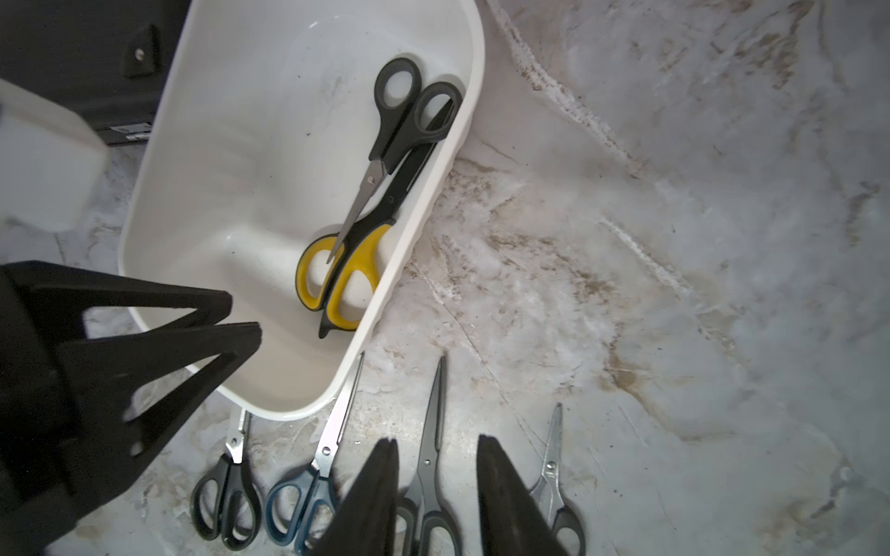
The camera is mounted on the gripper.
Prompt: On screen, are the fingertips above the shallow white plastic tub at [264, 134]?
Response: no

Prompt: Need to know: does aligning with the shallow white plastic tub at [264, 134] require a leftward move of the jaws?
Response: yes

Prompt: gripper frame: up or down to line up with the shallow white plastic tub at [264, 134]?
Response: up

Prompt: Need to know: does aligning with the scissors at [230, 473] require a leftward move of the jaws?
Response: yes

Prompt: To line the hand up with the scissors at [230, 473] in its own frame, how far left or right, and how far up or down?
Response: left by 0.183 metres, down by 0.177 metres

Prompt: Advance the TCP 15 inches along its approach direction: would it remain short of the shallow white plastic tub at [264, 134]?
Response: no

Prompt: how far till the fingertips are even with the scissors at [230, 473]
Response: 0.108 metres

